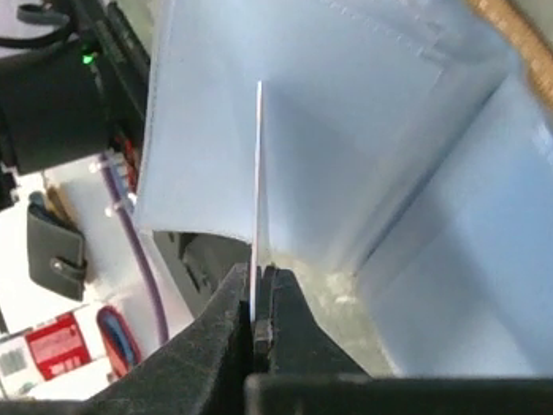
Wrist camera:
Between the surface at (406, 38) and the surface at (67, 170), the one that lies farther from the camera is the surface at (67, 170).
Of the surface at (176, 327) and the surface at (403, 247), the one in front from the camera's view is the surface at (403, 247).
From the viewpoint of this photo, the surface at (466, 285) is 0.15 m away.
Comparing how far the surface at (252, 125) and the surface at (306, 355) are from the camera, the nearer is the surface at (306, 355).
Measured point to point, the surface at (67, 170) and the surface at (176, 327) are 0.30 m apart.
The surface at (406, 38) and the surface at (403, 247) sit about 0.06 m from each other.
